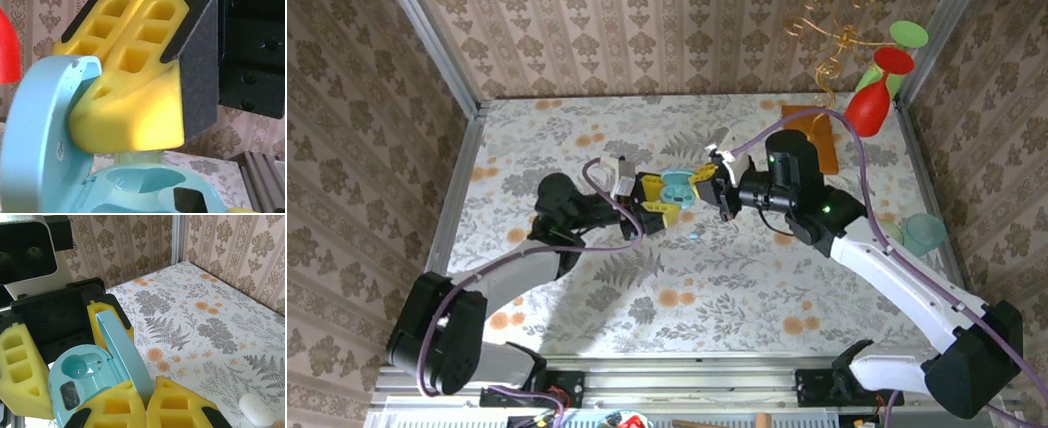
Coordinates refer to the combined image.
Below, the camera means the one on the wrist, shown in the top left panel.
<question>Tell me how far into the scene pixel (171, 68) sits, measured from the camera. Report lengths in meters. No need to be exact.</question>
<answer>The depth is 0.10 m.</answer>
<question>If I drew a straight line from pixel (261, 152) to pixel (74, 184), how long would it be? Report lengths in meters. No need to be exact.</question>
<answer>roughly 0.75 m</answer>
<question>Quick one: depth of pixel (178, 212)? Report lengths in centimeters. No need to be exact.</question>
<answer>The camera is 8 cm from pixel (178, 212).</answer>
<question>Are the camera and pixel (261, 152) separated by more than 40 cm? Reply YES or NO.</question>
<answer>YES</answer>
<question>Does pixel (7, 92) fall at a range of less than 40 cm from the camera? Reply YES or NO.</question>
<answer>NO</answer>
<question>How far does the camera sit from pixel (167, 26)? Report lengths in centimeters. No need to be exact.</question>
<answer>The camera is 11 cm from pixel (167, 26).</answer>
